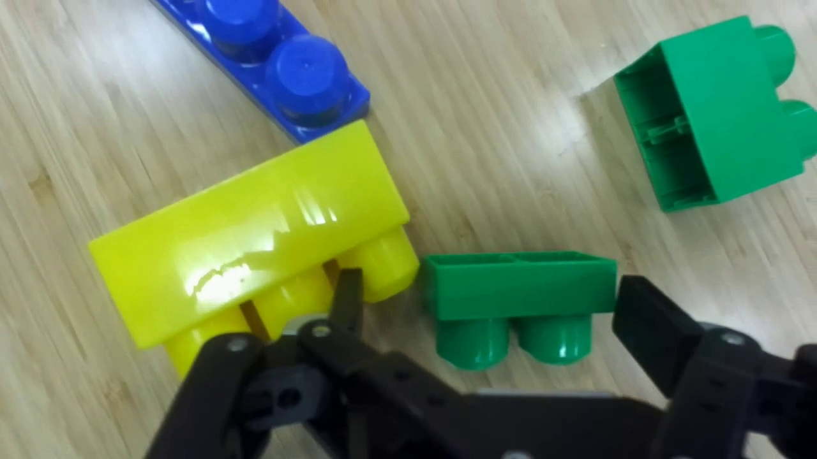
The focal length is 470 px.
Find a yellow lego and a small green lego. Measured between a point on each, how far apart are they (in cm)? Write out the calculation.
Yellow lego: at (255, 236), depth ≈ 15.0 cm
Small green lego: at (519, 287), depth ≈ 15.7 cm
Difference in the image plane ≈ 8.8 cm
Depth difference = 15.7 - 15.0 = 0.7 cm
Total distance = √(difference in the image plane² + depth difference²) = √(8.8² + 0.7²) = 8.8 cm
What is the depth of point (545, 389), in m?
0.189
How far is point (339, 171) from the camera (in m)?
0.154
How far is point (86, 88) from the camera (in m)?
0.176
